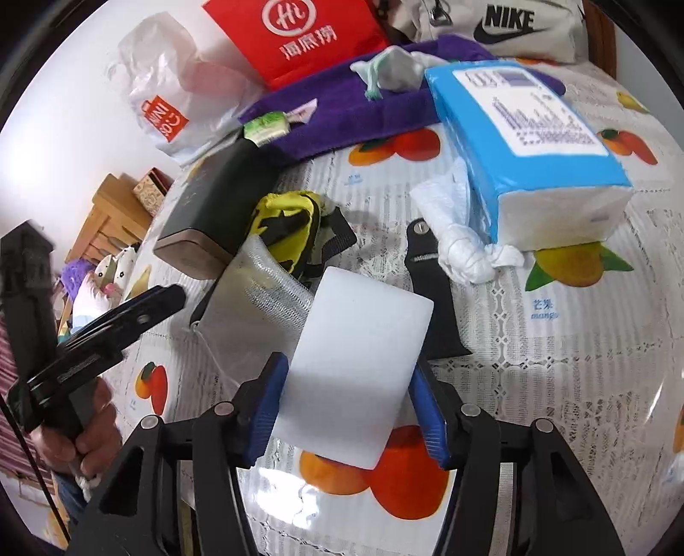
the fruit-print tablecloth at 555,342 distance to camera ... 4.0 inches
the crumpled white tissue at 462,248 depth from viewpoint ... 4.9 inches
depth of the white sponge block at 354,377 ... 4.0 inches
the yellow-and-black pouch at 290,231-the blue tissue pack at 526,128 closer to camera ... the blue tissue pack
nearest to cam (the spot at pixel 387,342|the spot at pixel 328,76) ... the spot at pixel 387,342
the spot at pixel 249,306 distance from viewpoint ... 6.3 inches
